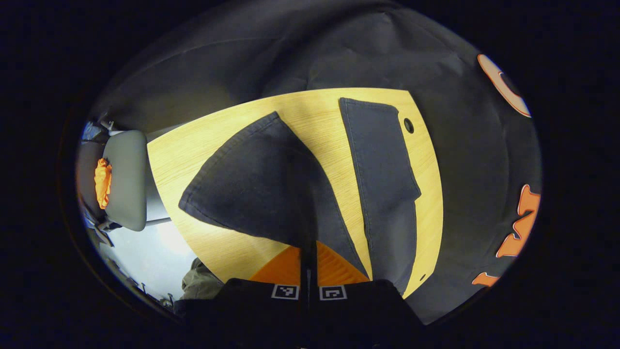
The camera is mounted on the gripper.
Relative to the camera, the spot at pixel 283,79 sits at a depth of 64.9 cm.
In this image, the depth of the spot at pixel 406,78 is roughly 44.0 cm.
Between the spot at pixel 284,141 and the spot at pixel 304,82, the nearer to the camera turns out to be the spot at pixel 284,141.
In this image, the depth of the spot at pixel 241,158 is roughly 22.7 cm.
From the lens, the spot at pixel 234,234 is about 22.7 cm away.
